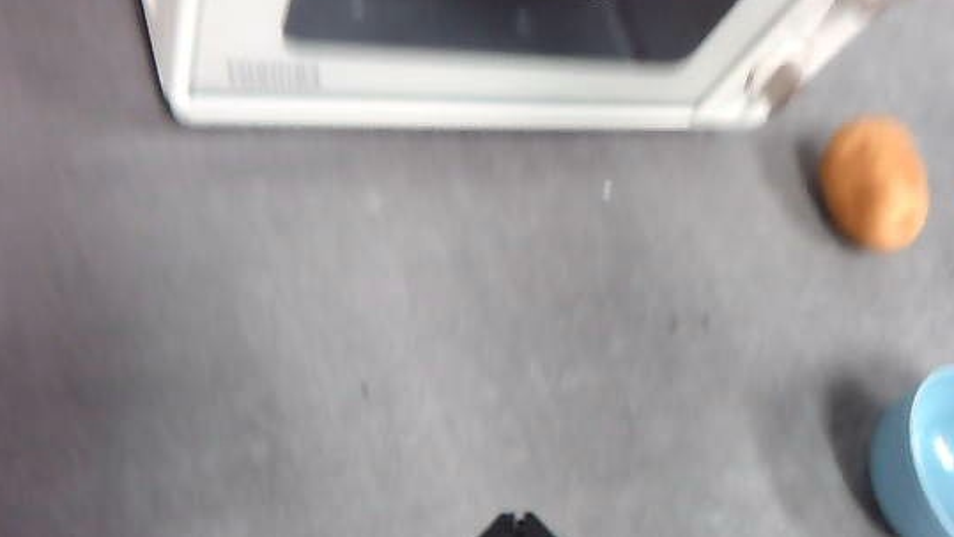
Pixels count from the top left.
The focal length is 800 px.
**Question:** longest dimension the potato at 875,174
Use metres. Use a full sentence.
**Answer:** Taking its longest dimension, the potato at 875,174 measures about 0.09 metres.

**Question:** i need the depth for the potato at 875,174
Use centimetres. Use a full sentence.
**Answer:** The estimated depth of the potato at 875,174 from the camera is 53 centimetres.

